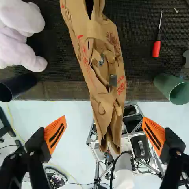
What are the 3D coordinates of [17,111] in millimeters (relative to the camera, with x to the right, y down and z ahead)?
(-1172, 272, 1540)

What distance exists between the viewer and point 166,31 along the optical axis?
35.6 cm

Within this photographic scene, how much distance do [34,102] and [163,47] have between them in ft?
5.17

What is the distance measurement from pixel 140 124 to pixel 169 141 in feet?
2.36

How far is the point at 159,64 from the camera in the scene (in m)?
0.41

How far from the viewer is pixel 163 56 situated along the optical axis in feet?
1.28

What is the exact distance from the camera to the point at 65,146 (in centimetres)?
165.8

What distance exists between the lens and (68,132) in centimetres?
153.4

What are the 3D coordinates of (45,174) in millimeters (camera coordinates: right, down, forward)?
(-46, 74, 88)

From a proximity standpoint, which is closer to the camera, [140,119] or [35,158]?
[35,158]

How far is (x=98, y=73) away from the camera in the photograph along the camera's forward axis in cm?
15.9

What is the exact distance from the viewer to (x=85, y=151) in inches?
64.21

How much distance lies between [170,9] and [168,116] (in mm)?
1219

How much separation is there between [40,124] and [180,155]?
1797 millimetres

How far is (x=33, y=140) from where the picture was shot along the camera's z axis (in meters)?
0.12

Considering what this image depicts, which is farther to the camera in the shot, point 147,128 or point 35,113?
point 35,113

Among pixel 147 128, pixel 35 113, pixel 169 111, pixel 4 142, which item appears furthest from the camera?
pixel 4 142
